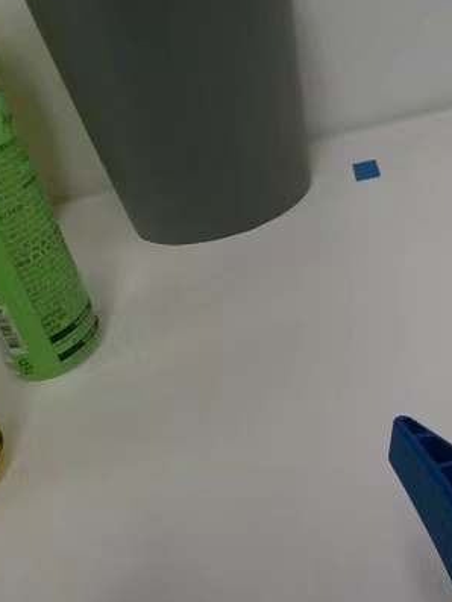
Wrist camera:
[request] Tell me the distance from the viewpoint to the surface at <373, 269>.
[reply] Around 36.3 centimeters.
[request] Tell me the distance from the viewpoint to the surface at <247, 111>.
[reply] Around 40.7 centimeters.
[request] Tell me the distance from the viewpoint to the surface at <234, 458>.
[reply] Around 26.4 centimeters.
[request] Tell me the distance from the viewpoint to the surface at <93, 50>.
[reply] Around 37.3 centimeters.
